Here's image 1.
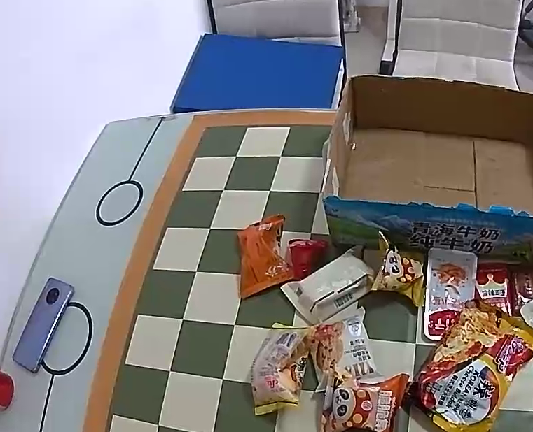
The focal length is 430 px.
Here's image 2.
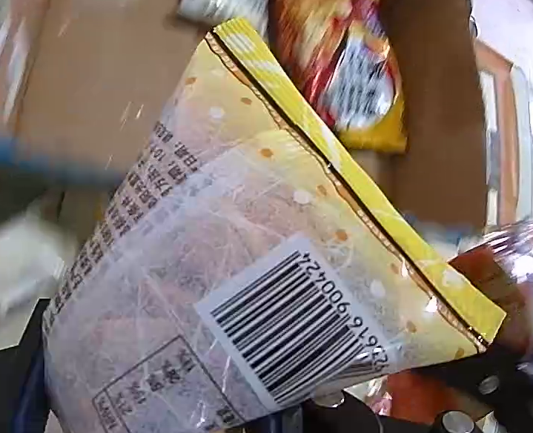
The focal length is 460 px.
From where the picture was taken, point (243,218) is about 0.07 m away.
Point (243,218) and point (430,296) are 0.03 m apart.
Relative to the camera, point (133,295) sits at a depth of 0.08 m.
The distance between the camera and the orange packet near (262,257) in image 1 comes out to 0.61 m.
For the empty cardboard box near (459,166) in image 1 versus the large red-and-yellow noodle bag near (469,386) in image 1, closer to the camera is the large red-and-yellow noodle bag.
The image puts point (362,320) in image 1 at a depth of 0.54 m.
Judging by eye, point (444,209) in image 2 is 0.38 m from the camera.
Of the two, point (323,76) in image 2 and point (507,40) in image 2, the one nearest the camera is point (323,76) in image 2.
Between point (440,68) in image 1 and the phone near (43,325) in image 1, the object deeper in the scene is point (440,68) in image 1.
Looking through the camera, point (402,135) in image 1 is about 0.72 m away.
